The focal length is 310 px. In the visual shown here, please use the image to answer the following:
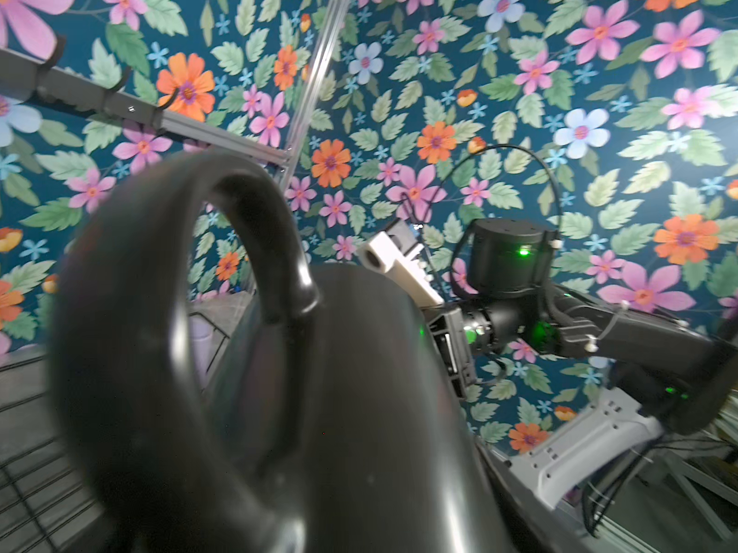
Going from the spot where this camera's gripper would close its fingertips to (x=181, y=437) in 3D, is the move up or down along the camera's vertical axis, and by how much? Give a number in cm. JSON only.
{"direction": "up", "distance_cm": 3.4}

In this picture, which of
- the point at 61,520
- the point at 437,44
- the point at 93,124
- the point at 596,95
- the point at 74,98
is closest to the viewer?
the point at 61,520

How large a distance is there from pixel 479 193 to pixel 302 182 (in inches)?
18.50

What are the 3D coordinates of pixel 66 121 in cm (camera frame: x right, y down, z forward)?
(-43.1, -20.7, 38.9)

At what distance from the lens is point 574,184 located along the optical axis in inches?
27.30

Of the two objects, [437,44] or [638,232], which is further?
[437,44]

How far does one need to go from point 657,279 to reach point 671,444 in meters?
0.30

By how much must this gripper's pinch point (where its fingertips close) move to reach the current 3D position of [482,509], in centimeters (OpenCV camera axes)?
(3.3, -1.3, -3.5)

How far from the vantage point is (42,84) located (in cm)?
32.2

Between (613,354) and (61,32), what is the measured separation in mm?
739

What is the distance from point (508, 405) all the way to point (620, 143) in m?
0.57

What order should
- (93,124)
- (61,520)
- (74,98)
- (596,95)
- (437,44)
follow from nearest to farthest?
1. (61,520)
2. (74,98)
3. (93,124)
4. (596,95)
5. (437,44)

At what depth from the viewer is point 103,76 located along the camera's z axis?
1.311 ft

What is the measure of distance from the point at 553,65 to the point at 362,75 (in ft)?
1.34

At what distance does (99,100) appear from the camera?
15.02 inches

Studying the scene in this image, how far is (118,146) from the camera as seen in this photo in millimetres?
463

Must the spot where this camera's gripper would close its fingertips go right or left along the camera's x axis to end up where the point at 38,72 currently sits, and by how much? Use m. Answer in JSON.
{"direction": "left", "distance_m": 0.373}

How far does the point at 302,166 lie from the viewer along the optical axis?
2.862ft

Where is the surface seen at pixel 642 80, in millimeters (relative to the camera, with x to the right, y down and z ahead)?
(493, -335, 640)

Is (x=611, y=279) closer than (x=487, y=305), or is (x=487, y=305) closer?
(x=487, y=305)

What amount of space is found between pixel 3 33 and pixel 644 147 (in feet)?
3.24

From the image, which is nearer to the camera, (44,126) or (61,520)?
(61,520)

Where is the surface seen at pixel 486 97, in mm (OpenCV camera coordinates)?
(250, -365, 716)

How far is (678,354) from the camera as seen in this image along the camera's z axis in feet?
1.29

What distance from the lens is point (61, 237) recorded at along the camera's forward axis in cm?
44.1

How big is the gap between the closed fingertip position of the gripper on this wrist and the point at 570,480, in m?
0.51

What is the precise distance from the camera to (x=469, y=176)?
0.75 meters
